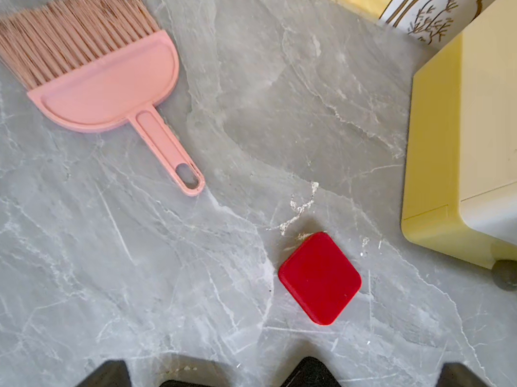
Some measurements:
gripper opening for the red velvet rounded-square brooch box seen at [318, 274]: 5.5 centimetres
